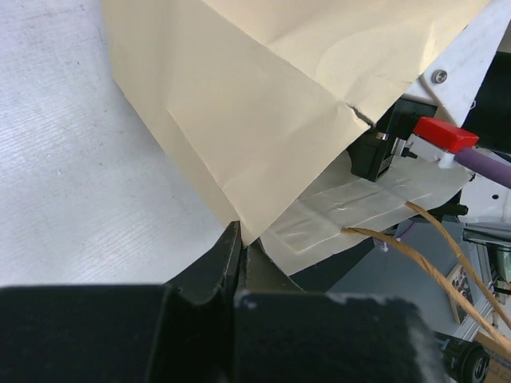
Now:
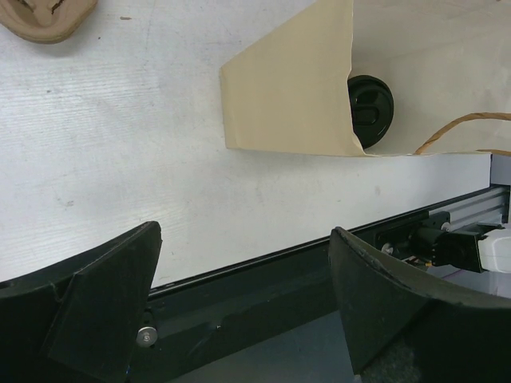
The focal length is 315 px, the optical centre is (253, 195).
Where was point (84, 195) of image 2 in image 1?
out of view
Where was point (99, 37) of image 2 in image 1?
out of view
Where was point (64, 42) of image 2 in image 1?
out of view
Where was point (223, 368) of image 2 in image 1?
out of view
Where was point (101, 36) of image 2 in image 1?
out of view
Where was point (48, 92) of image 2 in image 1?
out of view
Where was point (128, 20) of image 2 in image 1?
out of view
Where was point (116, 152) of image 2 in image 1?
out of view
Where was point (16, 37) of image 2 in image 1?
out of view
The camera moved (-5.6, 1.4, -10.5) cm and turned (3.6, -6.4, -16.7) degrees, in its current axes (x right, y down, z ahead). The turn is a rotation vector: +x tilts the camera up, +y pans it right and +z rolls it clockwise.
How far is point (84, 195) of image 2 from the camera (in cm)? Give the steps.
In image 1: out of view, so can't triangulate
Estimated depth ~ 38.2 cm
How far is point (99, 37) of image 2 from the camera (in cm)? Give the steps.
In image 1: out of view, so can't triangulate
Estimated depth ~ 36.2 cm
